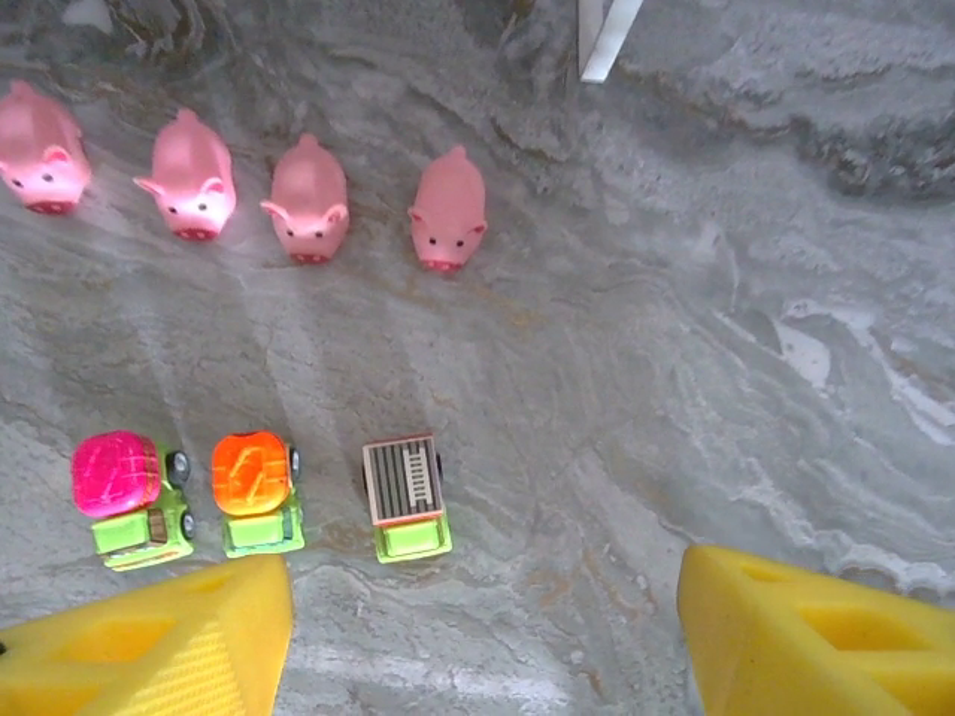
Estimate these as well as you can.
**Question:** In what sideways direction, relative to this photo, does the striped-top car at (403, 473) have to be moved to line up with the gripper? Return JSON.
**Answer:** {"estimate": "right"}

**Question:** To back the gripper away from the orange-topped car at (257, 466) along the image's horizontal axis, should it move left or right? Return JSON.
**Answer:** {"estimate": "right"}

